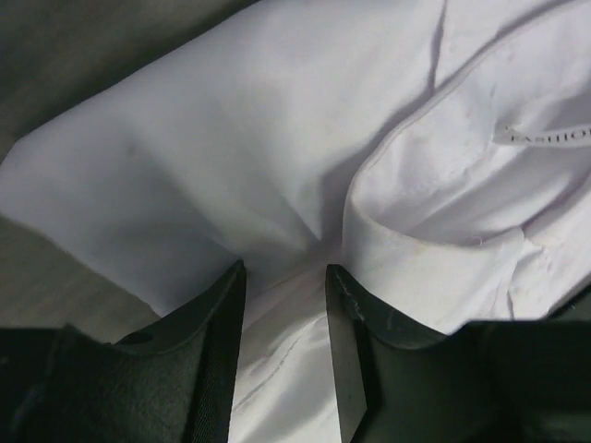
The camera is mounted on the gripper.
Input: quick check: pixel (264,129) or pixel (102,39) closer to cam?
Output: Pixel (102,39).
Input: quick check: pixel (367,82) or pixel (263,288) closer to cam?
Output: Pixel (367,82).
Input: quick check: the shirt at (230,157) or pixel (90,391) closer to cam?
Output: Pixel (90,391).
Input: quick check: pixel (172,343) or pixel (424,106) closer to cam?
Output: Pixel (172,343).
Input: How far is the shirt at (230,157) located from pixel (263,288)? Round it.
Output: Approx. 0.06 meters.
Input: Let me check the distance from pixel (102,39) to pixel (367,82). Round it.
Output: Approx. 0.08 meters.
